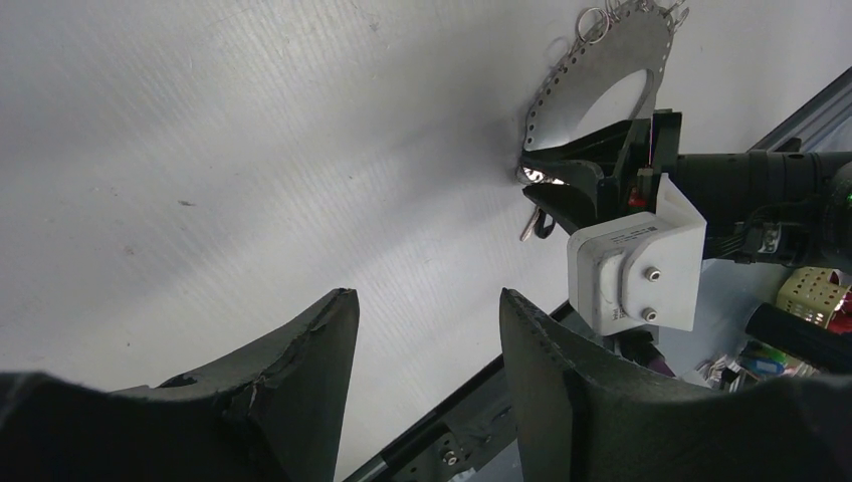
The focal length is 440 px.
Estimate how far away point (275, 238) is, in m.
0.26
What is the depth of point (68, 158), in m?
0.19
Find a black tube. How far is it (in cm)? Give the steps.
Location: (776, 326)
Endpoints: (796, 357), (810, 323)
Span in the image = √((810 − 796)² + (357 − 323)²) = 37 px
True span ≈ 6.6 cm
Depth = focal length × true span / span in the image = 440 × 6.6 / 37 = 78.5 cm
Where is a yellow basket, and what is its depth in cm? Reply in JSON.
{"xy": [809, 295], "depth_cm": 78.2}
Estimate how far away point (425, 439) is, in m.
0.41
